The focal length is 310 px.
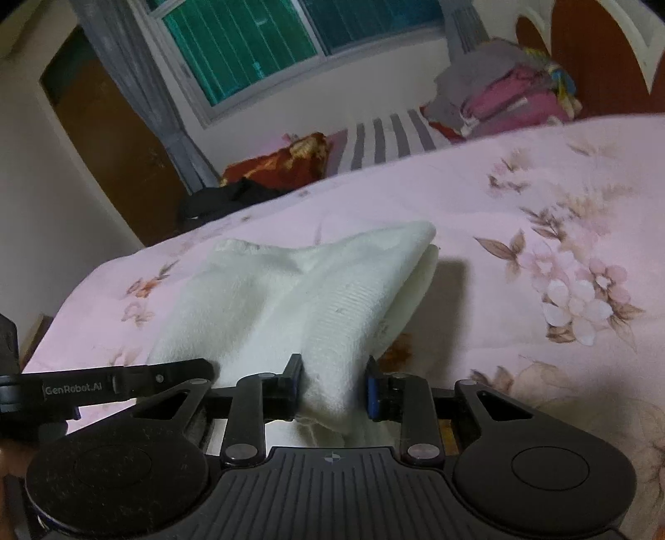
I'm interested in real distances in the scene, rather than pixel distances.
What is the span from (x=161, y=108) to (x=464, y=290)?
6.541ft

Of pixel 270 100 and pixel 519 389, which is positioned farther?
pixel 270 100

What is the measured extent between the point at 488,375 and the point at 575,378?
0.06m

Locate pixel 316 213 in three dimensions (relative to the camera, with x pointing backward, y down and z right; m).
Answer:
(-0.397, -0.098, -0.021)

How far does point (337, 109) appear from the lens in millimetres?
1557

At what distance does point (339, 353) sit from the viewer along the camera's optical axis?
12.9cm

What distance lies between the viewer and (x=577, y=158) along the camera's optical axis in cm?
27.0

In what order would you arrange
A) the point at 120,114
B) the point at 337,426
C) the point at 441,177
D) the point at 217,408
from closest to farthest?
the point at 217,408 → the point at 337,426 → the point at 441,177 → the point at 120,114

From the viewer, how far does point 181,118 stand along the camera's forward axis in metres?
1.59

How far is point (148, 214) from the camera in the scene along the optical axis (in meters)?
2.07

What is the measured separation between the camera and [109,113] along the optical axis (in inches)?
58.10

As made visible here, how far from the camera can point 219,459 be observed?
56mm

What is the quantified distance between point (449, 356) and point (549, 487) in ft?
0.54

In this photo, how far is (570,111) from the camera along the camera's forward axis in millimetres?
746

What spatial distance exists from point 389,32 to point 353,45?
22.1 cm

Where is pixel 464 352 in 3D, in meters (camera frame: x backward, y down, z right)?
(-0.195, 0.044, 0.091)

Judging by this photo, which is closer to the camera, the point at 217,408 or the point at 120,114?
the point at 217,408
